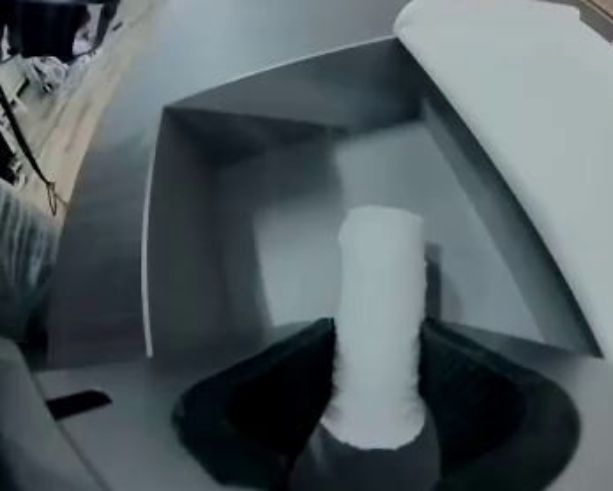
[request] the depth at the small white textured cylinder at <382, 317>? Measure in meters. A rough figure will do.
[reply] 0.10 meters
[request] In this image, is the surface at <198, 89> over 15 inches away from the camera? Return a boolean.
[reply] false
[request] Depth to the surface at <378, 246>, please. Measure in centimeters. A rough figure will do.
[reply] 10 centimeters
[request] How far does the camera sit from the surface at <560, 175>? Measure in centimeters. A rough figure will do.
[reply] 6 centimeters
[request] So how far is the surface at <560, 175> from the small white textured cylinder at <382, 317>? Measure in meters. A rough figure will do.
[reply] 0.08 meters
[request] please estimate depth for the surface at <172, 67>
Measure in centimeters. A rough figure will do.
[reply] 24 centimeters
